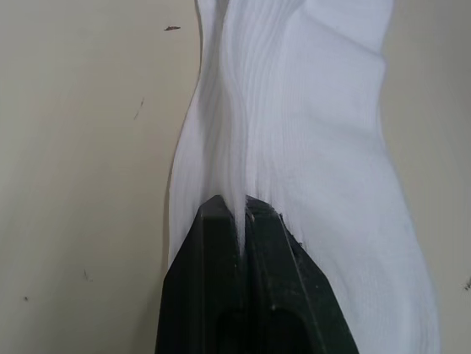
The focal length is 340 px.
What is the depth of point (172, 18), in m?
0.155
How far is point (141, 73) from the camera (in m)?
0.137
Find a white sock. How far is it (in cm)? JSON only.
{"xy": [282, 128], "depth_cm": 11.5}
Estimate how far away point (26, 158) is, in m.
0.116
